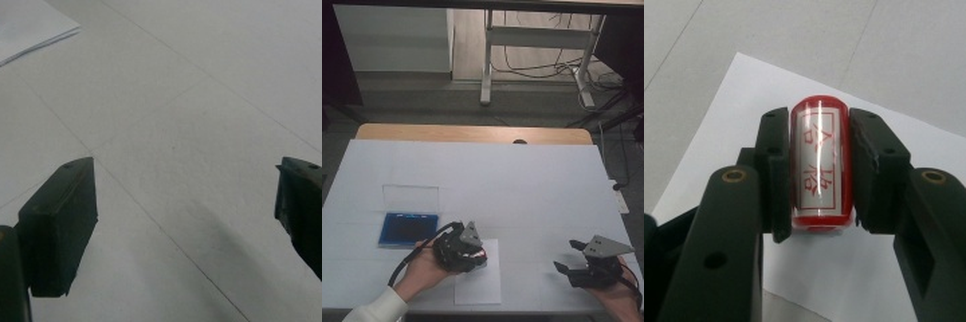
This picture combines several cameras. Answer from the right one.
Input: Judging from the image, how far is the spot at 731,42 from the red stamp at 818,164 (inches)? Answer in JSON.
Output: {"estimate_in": 3.9}
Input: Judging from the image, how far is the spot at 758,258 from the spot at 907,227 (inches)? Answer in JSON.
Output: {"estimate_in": 1.7}
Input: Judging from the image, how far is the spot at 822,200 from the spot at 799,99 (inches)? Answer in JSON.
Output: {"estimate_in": 2.7}
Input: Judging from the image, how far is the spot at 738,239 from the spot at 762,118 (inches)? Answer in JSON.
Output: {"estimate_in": 2.2}
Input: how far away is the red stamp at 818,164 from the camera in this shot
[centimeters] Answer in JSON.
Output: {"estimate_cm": 10.1}
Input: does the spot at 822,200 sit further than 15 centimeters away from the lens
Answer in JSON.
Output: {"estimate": false}
